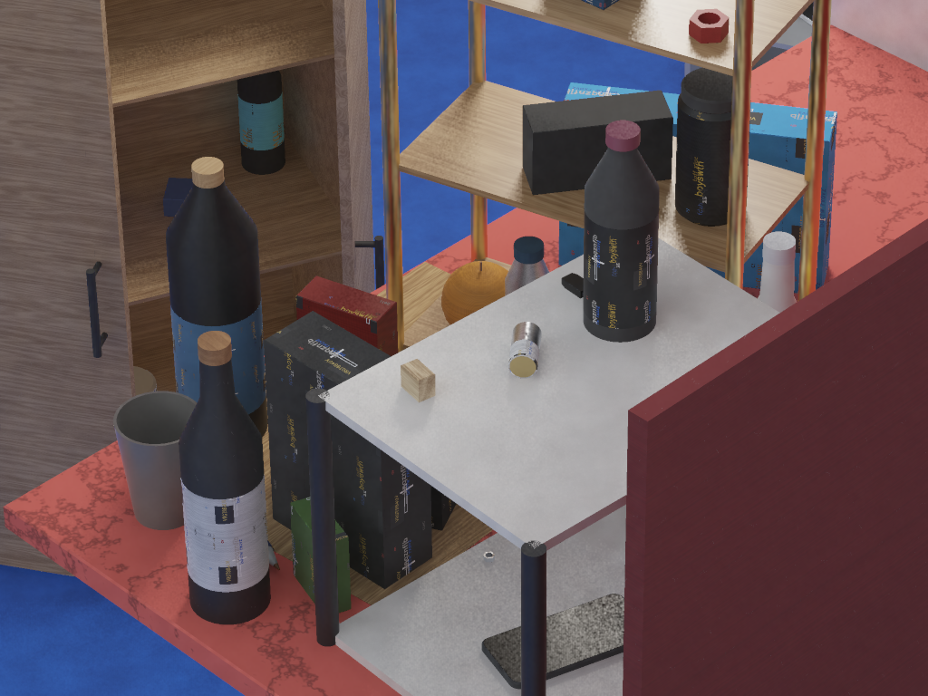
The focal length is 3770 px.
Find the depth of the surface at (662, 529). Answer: 2.90 m
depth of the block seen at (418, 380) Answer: 3.29 m
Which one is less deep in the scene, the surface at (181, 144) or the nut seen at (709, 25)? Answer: The nut seen at (709, 25)
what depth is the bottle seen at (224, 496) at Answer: 3.41 m
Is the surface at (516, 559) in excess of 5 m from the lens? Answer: No
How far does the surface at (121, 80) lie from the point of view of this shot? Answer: 4.77 m
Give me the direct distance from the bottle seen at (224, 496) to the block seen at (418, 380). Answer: 0.24 m
